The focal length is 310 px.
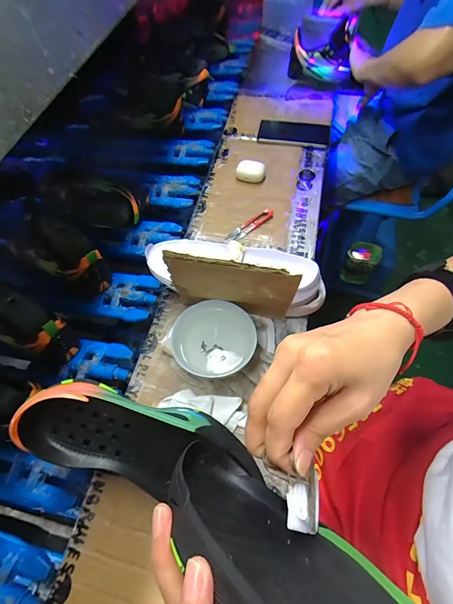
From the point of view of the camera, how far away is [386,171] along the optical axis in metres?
0.829

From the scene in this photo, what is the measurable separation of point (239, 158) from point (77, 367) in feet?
1.753

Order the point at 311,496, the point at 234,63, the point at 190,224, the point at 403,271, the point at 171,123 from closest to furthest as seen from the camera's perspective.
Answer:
the point at 311,496
the point at 190,224
the point at 171,123
the point at 234,63
the point at 403,271

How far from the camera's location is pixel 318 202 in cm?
60.8

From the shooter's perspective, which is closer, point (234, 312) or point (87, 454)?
point (87, 454)

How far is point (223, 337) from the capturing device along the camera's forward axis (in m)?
0.439

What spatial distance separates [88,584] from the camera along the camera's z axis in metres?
0.343

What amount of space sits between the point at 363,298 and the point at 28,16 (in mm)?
1245

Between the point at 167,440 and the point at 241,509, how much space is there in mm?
126

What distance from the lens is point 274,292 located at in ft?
1.236

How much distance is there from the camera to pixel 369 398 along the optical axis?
0.649 ft

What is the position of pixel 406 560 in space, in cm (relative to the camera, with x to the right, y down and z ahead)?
(17.1, 24.6, 29.9)

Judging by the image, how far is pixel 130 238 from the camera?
642mm

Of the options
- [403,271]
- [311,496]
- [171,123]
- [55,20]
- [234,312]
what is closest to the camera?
[311,496]

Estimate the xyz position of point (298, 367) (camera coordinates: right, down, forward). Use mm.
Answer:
(45, 41, 195)

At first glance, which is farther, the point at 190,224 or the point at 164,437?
the point at 190,224

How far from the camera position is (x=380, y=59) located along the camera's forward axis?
0.592m

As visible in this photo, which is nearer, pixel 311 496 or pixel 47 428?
pixel 311 496

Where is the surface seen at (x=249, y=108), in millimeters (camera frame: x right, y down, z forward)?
(58, -476, 774)

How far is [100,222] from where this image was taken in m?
0.606

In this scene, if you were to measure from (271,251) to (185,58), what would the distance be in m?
0.728

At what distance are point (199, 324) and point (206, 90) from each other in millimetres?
768

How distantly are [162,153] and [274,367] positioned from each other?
2.437 feet
